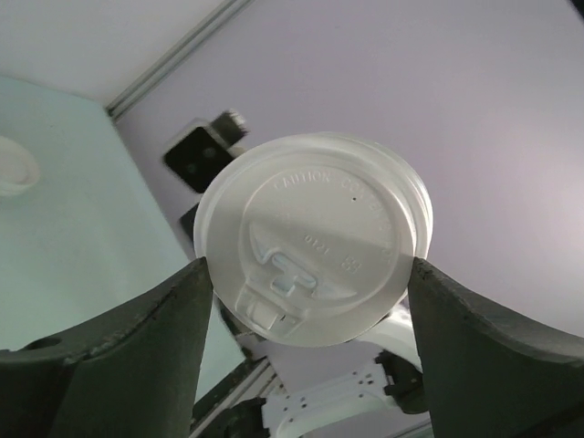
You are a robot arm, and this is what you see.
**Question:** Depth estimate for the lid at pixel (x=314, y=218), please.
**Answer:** 0.14 metres, roughly.

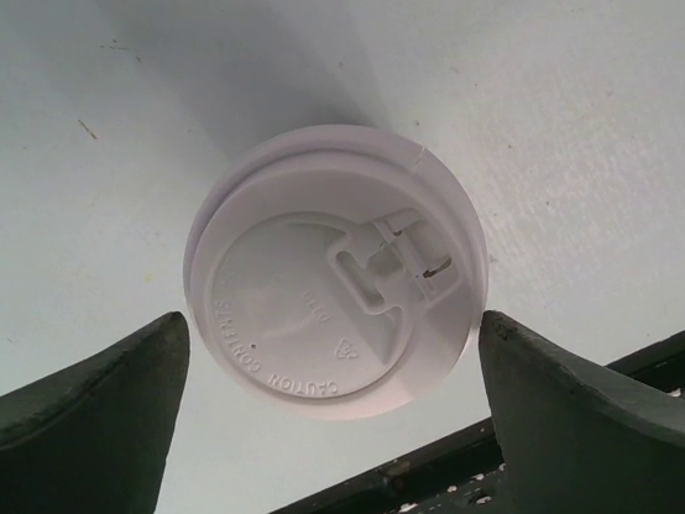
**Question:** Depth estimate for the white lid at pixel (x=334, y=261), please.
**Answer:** 0.15 metres, roughly.

